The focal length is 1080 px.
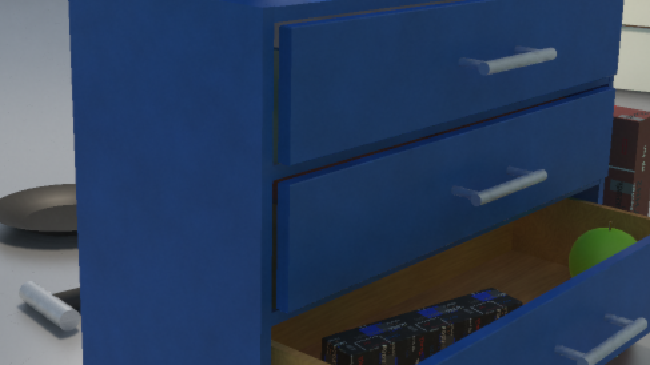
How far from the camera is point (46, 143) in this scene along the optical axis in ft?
6.916

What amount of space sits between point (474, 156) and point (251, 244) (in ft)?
0.818

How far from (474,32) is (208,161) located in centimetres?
25.8

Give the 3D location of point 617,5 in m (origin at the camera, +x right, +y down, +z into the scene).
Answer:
(0.299, -0.181, 1.076)

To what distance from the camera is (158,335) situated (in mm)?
878

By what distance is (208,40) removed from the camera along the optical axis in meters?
0.765

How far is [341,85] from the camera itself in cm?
78.1

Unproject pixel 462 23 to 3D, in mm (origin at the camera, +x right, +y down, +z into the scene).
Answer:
(113, -132, 878)

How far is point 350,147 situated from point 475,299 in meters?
0.265

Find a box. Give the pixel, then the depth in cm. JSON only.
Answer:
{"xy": [413, 335], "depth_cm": 92.3}

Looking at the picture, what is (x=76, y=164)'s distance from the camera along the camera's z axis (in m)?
0.905

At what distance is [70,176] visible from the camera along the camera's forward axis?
1906 mm

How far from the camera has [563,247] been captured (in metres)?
1.187

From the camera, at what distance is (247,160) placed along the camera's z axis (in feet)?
2.505
